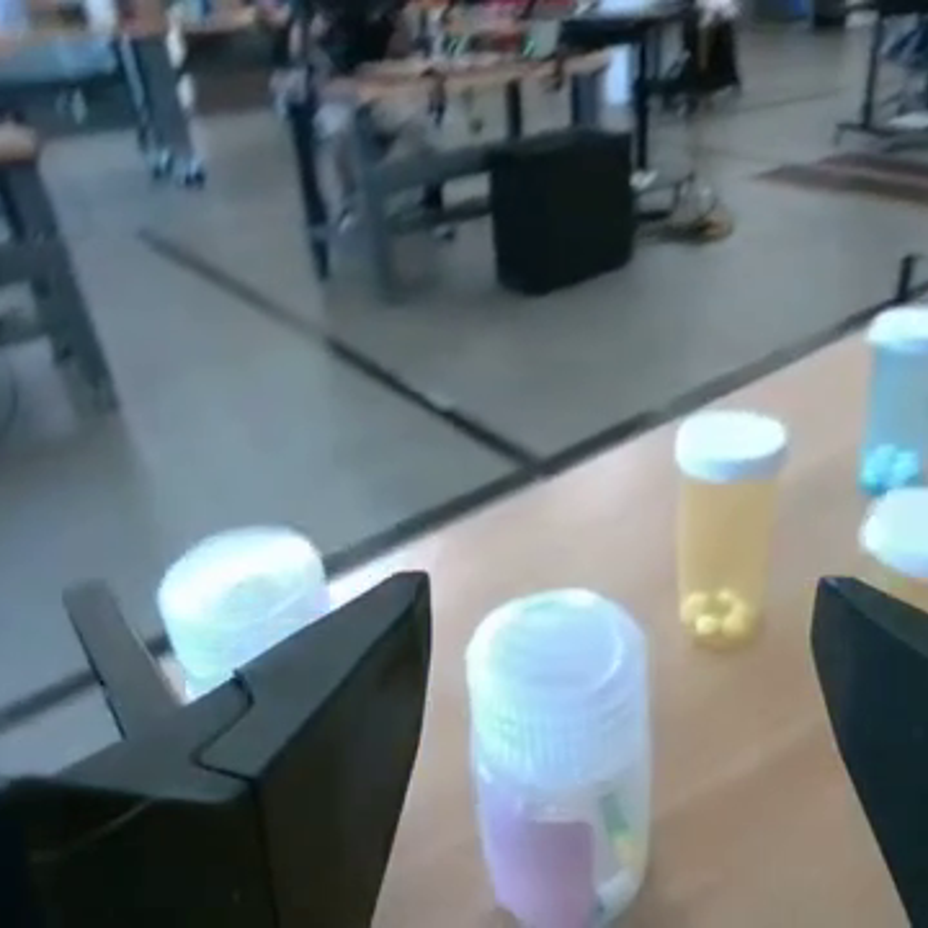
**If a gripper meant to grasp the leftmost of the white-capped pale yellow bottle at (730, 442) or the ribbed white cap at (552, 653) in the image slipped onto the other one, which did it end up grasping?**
the white-capped pale yellow bottle

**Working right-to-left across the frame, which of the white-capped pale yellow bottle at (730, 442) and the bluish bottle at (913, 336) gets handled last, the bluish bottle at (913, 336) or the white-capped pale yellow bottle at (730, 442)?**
the white-capped pale yellow bottle

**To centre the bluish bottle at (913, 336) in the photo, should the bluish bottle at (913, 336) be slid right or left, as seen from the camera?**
left

